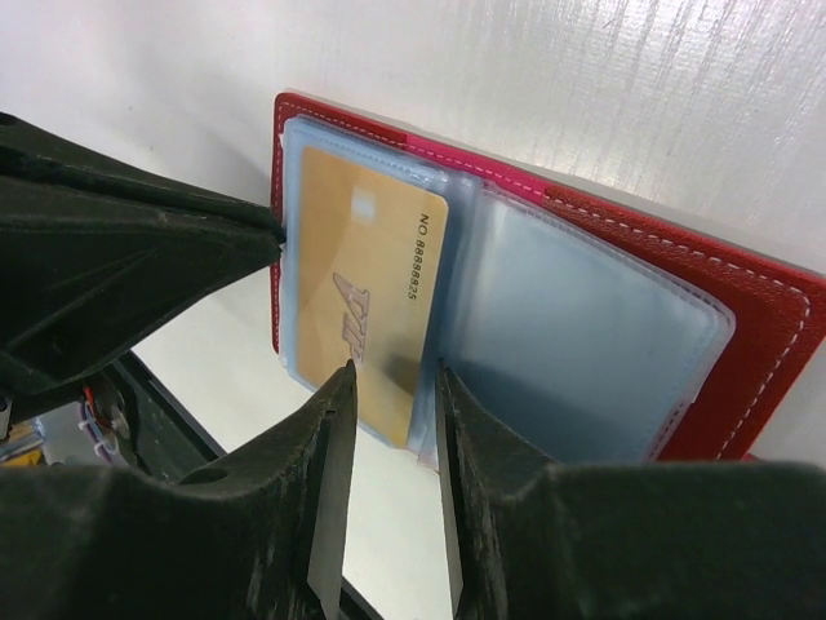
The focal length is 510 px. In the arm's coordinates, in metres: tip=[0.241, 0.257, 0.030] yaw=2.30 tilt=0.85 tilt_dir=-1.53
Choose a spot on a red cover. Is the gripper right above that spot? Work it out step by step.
Red cover: at (776, 300)
Spot straight below the gripper: (405, 374)
Gap right in the picture ~ 0.083 m
Gap up in the picture ~ 0.039 m
Picture right, in the arm's axes = (cos(yaw), sin(yaw)) = (cos(2.30), sin(2.30)) = (-0.666, 0.746)
Picture up, in the arm's axes = (-sin(yaw), cos(yaw)) = (-0.746, -0.666)
Move = gap right * picture right + gap up * picture up = 0.083 * (-0.666, 0.746) + 0.039 * (-0.746, -0.666) = (-0.084, 0.036) m
Goal = tip + move = (0.241, 0.257) + (-0.084, 0.036) = (0.157, 0.293) m
Distance to move = sqrt((-0.084)**2 + 0.036**2) = 0.091 m
Lined up (within 0.02 m)? 0.091 >= 0.02, so no
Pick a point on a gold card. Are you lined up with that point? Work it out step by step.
Gold card: at (371, 229)
Spot straight below the gripper: (405, 374)
Gap right in the picture ~ -0.012 m
Gap up in the picture ~ 0.043 m
Picture right, in the arm's axes = (cos(yaw), sin(yaw)) = (cos(2.30), sin(2.30)) = (-0.666, 0.746)
Picture up, in the arm's axes = (-sin(yaw), cos(yaw)) = (-0.746, -0.666)
Move = gap right * picture right + gap up * picture up = -0.012 * (-0.666, 0.746) + 0.043 * (-0.746, -0.666) = (-0.024, -0.038) m
Goal = tip + move = (0.241, 0.257) + (-0.024, -0.038) = (0.217, 0.219) m
Distance to move = sqrt((-0.024)**2 + (-0.038)**2) = 0.045 m
Lined up (within 0.02 m)? 0.045 >= 0.02, so no
